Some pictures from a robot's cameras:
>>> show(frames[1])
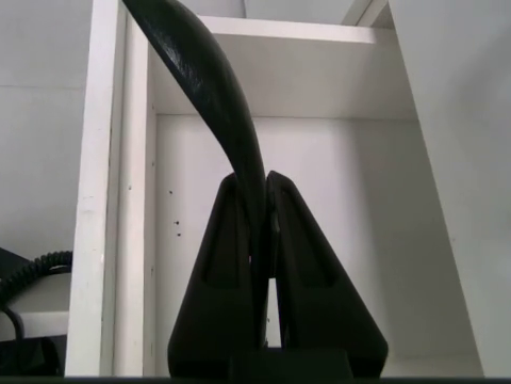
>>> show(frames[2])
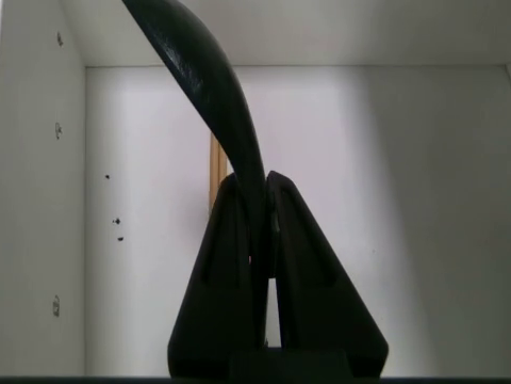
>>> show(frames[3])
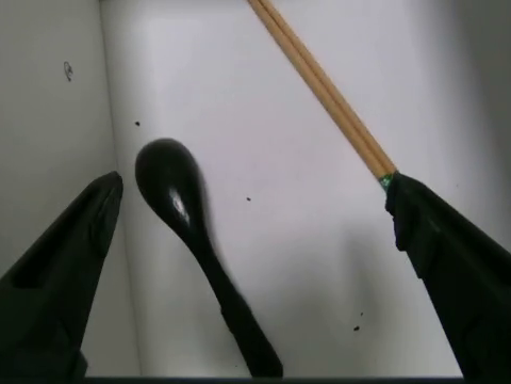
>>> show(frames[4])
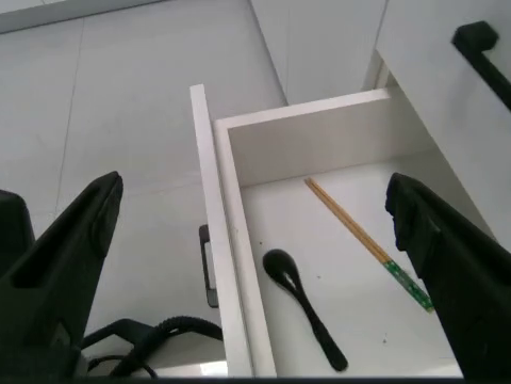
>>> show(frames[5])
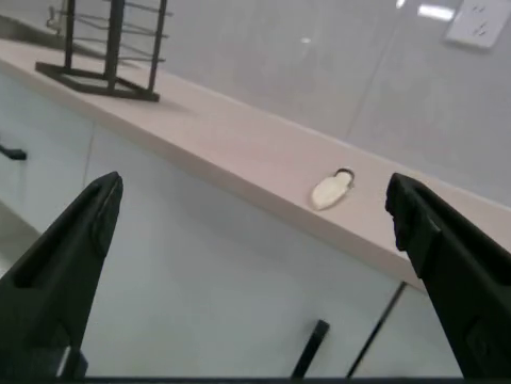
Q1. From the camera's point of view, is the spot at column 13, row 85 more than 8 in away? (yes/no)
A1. Yes

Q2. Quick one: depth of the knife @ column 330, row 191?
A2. 13.7 in

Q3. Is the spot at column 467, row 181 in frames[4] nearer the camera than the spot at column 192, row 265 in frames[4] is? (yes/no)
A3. Yes

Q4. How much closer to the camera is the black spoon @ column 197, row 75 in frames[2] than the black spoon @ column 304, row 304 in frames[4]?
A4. 13.7 in

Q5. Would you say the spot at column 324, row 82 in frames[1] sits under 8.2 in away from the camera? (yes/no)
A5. No

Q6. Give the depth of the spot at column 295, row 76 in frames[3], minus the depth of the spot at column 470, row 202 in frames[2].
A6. -2.5 in

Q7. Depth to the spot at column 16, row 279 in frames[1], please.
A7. 17.3 in

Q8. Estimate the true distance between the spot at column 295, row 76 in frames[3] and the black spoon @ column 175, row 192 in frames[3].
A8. 4.5 in

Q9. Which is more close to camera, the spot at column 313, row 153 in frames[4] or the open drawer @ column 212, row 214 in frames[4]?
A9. The open drawer @ column 212, row 214 in frames[4]

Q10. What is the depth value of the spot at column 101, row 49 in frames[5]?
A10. 46.9 in

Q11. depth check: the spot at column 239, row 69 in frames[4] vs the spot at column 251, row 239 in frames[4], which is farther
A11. The spot at column 239, row 69 in frames[4]

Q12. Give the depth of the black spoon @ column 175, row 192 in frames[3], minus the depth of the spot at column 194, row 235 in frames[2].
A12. -1.8 in

